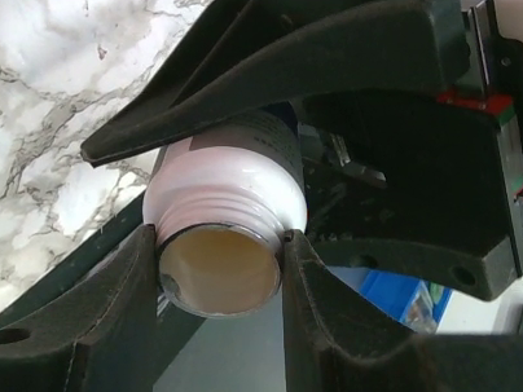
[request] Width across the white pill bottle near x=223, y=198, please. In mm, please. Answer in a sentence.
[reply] From the image, the width of the white pill bottle near x=223, y=198 is estimated at 44 millimetres.
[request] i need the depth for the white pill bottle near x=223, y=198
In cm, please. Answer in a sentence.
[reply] In this image, the depth of the white pill bottle near x=223, y=198 is roughly 13.6 centimetres.
